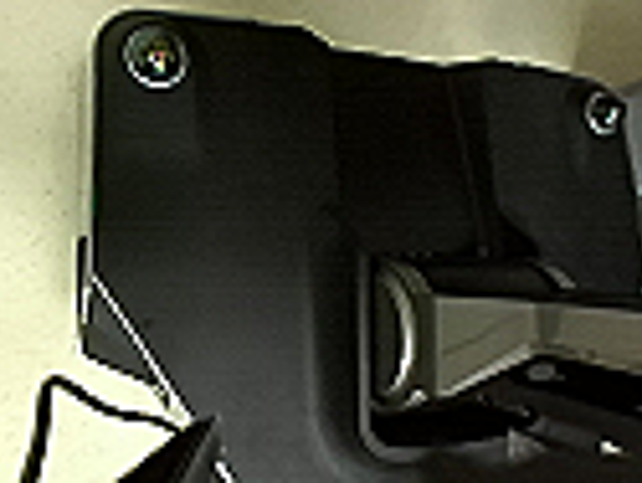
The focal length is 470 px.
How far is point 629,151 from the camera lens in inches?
25.70

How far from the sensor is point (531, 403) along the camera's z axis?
11.80 inches

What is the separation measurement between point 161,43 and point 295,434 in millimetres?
376

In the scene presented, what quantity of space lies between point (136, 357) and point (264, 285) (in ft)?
0.422

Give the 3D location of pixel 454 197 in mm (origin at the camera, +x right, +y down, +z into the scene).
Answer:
(158, -52, 570)

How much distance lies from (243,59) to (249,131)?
7.6cm

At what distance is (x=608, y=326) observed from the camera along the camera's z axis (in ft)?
0.818

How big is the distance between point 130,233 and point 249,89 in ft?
0.605

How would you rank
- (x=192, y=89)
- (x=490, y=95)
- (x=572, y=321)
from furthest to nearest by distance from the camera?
1. (x=490, y=95)
2. (x=192, y=89)
3. (x=572, y=321)

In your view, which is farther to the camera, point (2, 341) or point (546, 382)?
point (2, 341)

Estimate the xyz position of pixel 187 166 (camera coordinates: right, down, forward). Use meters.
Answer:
(-0.127, -0.071, 0.433)

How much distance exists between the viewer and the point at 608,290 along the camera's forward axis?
608 millimetres

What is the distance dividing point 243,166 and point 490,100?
0.320m

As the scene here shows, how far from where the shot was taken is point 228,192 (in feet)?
1.444

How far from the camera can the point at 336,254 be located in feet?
1.465

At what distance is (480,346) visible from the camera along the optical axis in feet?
1.064

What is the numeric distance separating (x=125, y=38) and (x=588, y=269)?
0.582 metres

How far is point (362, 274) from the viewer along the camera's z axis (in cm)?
41.5

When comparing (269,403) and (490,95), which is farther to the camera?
(490,95)

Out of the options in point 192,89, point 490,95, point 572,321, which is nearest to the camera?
point 572,321

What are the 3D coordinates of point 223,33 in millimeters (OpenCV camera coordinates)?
(-99, -210, 463)

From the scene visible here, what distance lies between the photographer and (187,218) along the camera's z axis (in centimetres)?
42.5

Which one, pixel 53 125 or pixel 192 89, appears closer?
pixel 192 89
